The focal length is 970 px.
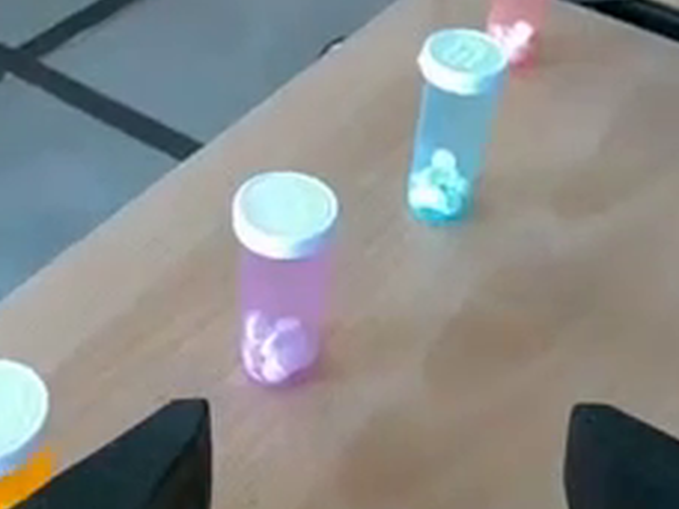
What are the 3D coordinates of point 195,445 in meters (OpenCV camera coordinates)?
(-0.014, 0.018, 0.093)

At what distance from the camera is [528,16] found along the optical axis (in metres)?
0.397

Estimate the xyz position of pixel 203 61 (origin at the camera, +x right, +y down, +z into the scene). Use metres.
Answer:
(-0.302, -0.430, 2.157)

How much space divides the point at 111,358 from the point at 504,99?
0.194 meters

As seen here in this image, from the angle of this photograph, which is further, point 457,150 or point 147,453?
point 457,150

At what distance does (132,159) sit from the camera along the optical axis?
189.1 centimetres

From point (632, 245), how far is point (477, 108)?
7.5 centimetres

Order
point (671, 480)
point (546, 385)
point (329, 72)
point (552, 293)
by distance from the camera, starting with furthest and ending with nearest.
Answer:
point (329, 72) > point (552, 293) > point (546, 385) > point (671, 480)

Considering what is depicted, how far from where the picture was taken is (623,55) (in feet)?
1.372

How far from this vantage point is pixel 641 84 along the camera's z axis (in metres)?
0.404

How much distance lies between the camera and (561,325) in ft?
0.995

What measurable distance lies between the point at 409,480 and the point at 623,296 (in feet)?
0.342

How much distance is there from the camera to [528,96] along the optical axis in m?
0.392

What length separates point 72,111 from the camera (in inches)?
78.57

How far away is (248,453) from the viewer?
0.856ft

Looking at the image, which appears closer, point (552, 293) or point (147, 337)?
point (147, 337)

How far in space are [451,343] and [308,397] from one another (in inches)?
1.93

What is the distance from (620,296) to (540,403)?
0.183ft

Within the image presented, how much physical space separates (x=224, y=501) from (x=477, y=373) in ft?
0.279

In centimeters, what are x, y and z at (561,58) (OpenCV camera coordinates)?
(9.4, -8.3, 41.3)

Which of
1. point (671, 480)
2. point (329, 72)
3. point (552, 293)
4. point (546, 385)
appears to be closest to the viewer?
point (671, 480)

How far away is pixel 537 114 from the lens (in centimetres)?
38.3

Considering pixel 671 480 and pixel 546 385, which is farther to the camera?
pixel 546 385
